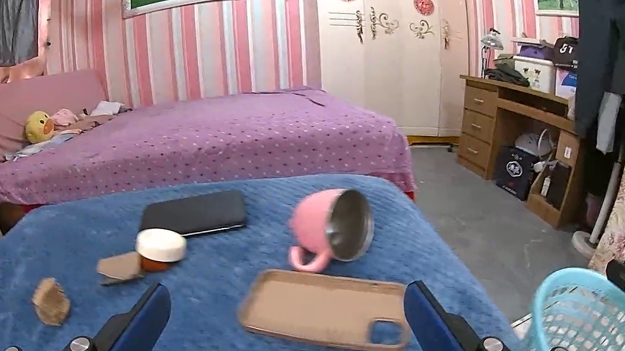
Prompt: Once the image is turned upside down by a half-turn rotation, is the pink mug on the left or right of the white lid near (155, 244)?
A. right B. left
Response: B

Prompt: With x increasing to the right across the image, is the x-coordinate of the pink mug greater than that of the white lid?
A. yes B. no
Response: A

